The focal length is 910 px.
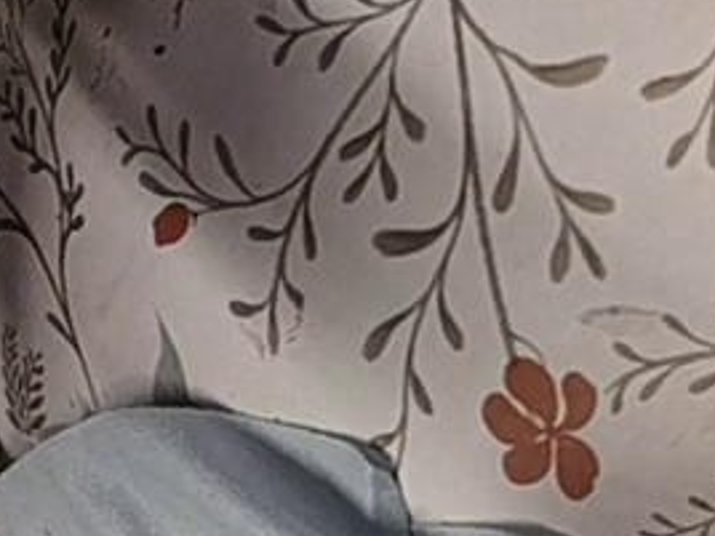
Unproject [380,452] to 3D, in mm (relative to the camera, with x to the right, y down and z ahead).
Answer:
(3, 27, 132)

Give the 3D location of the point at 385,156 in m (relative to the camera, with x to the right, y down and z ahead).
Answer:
(0.004, -0.016, 0.130)

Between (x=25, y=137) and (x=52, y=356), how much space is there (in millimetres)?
48

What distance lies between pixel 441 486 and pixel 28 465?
3.90 inches

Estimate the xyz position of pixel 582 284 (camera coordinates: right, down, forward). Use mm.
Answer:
(28, 2, 111)

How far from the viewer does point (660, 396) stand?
10.5cm

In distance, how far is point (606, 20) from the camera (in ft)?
0.354

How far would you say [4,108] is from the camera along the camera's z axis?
201 mm

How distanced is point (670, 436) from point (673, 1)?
0.053 metres

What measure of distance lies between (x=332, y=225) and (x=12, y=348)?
0.328 feet

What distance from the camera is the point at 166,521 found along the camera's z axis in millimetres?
157

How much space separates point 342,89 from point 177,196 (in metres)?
0.041

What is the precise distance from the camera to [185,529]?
0.504 ft

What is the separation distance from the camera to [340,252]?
136mm

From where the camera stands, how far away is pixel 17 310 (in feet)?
0.643

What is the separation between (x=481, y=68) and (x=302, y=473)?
6.7 cm

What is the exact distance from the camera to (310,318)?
0.457ft

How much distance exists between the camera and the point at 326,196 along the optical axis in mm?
137
